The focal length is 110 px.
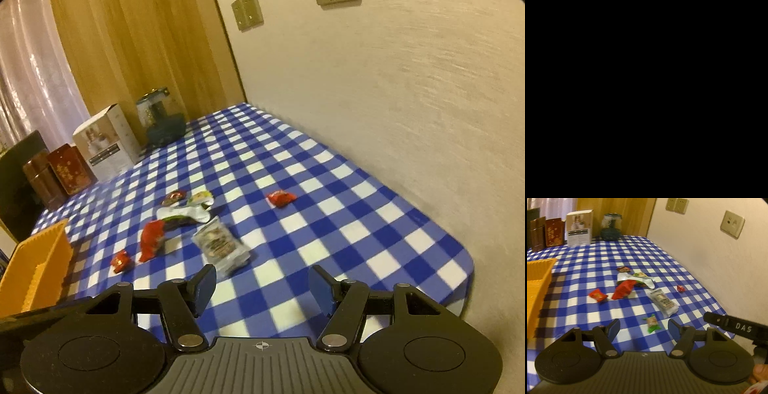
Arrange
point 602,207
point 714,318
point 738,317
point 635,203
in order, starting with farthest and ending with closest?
point 635,203
point 602,207
point 738,317
point 714,318

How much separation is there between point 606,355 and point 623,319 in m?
0.192

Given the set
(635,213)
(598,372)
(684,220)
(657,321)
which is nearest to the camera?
(598,372)

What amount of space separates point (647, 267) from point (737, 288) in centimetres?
36.0

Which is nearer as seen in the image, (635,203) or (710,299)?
(710,299)

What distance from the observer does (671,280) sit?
0.410 metres

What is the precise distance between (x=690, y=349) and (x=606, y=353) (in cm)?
5.4

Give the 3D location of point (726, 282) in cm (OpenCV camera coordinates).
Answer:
(30.5, -3.8, 32.8)

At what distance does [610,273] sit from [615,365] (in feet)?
1.129

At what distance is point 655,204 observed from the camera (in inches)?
23.69

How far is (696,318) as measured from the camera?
290mm

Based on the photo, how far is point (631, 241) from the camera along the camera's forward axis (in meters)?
0.648

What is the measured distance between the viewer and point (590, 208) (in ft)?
1.541

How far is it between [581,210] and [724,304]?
34.09 inches

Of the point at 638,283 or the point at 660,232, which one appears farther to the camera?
the point at 660,232

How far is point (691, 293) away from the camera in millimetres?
372

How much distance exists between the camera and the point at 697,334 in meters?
0.083

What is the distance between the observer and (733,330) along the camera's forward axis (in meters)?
0.105

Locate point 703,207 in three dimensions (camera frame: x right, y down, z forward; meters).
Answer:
(0.258, -0.369, 0.324)

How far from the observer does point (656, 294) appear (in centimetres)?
30.1

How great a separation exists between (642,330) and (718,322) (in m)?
0.156

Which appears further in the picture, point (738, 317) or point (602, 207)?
point (602, 207)

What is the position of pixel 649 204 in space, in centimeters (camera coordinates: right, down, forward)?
(3.4, -60.7, 59.7)
